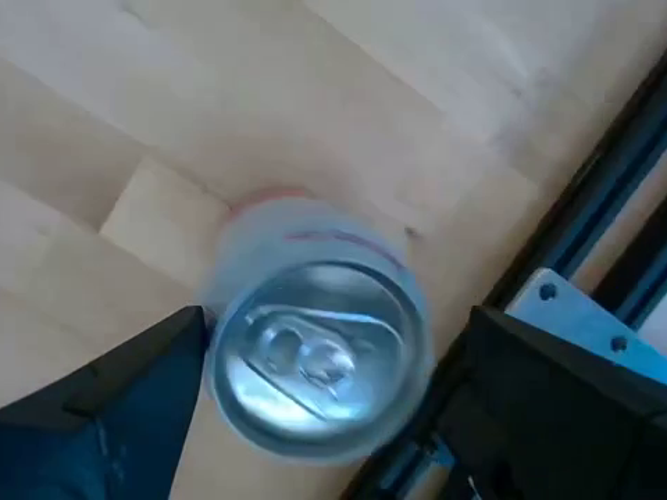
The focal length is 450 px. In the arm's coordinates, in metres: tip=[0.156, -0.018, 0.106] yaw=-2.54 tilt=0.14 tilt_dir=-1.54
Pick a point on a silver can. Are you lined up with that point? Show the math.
Silver can: pixel (318, 368)
Where the gripper would land: (344, 320)
Offset right in the picture: about -0.007 m
Offset up in the picture: about -0.011 m
Picture right, in the arm's axes = (cos(yaw), sin(yaw)) = (cos(-2.54), sin(-2.54)) = (-0.824, -0.566)
Picture up, in the arm's axes = (-sin(yaw), cos(yaw)) = (0.566, -0.824)
Move = offset right * picture right + offset up * picture up = -0.007 * (-0.824, -0.566) + (-0.011) * (0.566, -0.824) = (0.000, 0.013) m
Goal = tip + move = (0.156, -0.018) + (0.000, 0.013) = (0.156, -0.005) m
Distance to move = sqrt(0.000^2 + 0.013^2) = 0.013 m
Lined up (within 0.02 m)? 0.013 < 0.02, so yes
